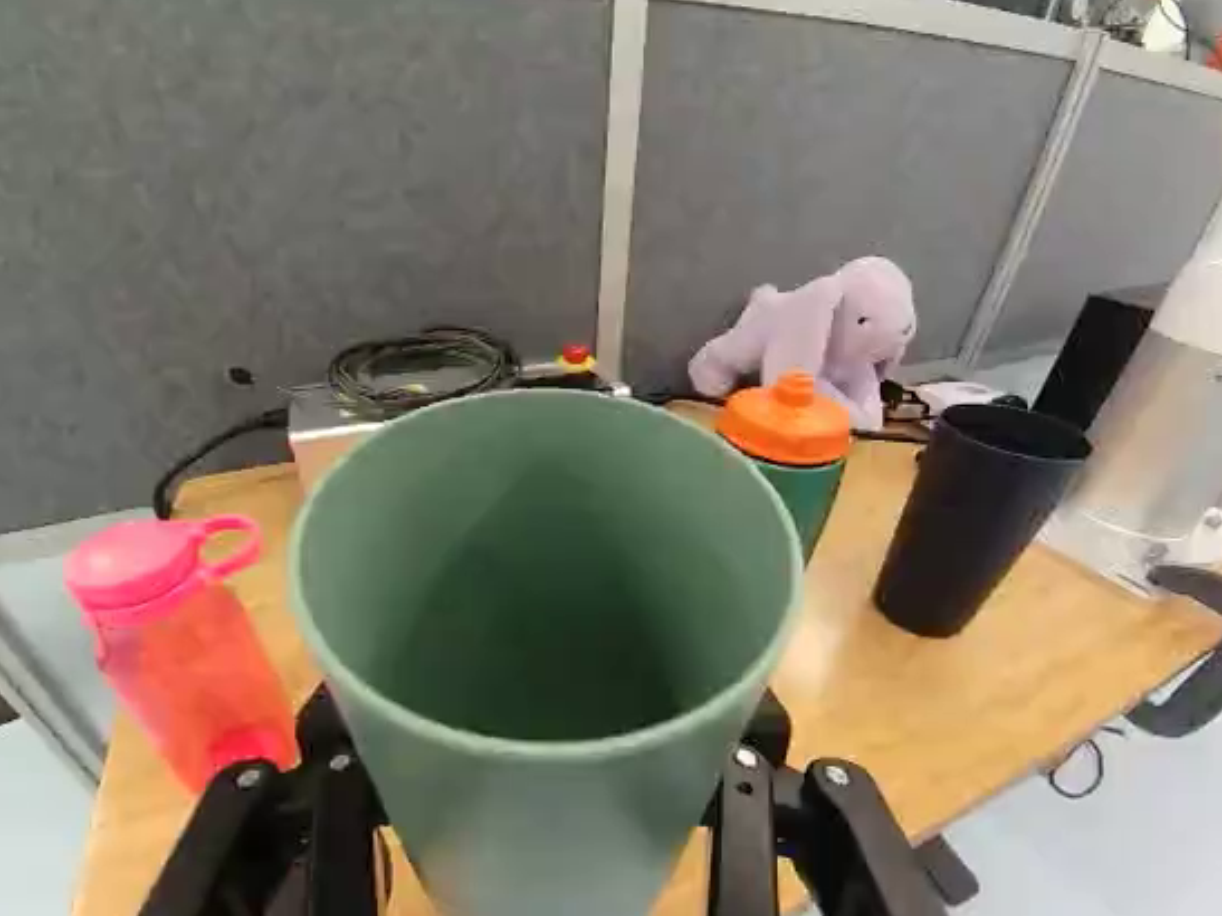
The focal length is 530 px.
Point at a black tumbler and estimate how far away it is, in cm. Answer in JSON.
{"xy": [997, 465], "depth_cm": 34.3}
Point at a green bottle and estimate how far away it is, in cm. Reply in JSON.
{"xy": [783, 425], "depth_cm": 28.3}
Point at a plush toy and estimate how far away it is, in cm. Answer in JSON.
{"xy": [843, 327], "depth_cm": 64.5}
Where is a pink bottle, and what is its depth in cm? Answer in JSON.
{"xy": [177, 644], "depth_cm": 25.5}
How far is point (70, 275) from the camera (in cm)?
52.0
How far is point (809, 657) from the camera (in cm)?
42.1
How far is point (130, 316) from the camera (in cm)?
55.7
